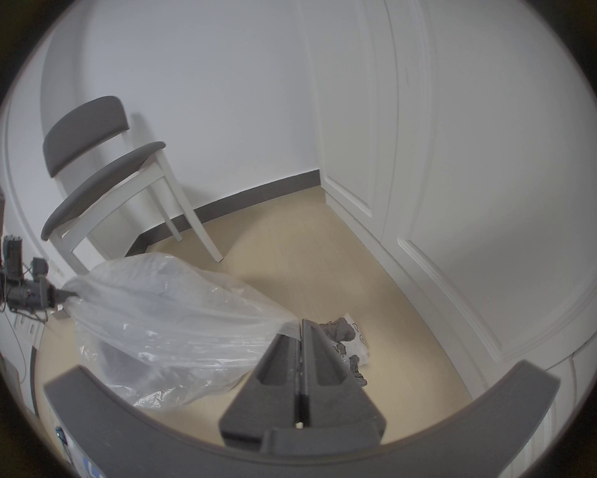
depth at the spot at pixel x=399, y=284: 36.7cm
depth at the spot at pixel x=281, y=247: 56.9cm
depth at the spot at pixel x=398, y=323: 30.9cm
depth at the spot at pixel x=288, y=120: 64.7cm
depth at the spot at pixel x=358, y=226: 50.6cm
